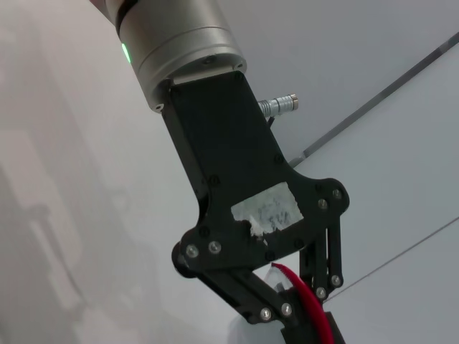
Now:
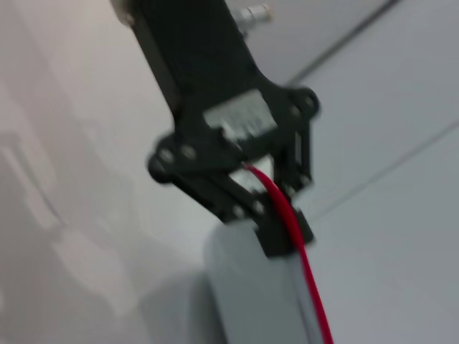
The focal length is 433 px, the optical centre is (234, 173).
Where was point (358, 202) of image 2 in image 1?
[386, 272]
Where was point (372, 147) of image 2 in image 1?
[400, 214]
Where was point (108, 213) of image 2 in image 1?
[130, 288]
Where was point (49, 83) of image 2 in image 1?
[81, 151]
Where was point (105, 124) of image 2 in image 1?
[132, 191]
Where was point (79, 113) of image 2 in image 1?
[107, 181]
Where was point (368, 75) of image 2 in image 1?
[394, 140]
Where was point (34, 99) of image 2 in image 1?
[65, 168]
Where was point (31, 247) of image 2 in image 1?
[52, 329]
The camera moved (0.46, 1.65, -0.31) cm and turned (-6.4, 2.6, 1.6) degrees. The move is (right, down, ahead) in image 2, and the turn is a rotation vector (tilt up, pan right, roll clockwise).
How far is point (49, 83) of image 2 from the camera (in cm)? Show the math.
Same point in image 1: (81, 151)
Lens distortion: small
Corrected for the turn = (81, 151) rotated by (6.4, -2.6, -1.6) degrees = (55, 106)
Disparity in y = 106 - 83 = 23 px
Pixels from centre = 106 - 173 = -67 px
Depth = (focal length * move down - pixels from centre * move ahead) / disparity = (433 * 1.65 - (-67) * (-0.31)) / 23 = (714.45 - 20.77) / 23 = 693.68 / 23 = 30.2 cm
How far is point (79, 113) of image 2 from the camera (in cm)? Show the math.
Same point in image 1: (107, 181)
Lens distortion: small
Corrected for the turn = (107, 181) rotated by (6.4, -2.6, -1.6) degrees = (84, 136)
Disparity in y = 136 - 113 = 23 px
Pixels from centre = 136 - 173 = -37 px
Depth = (focal length * move down - pixels from centre * move ahead) / disparity = (433 * 1.65 - (-37) * (-0.31)) / 23 = (714.45 - 11.47) / 23 = 702.98 / 23 = 30.6 cm
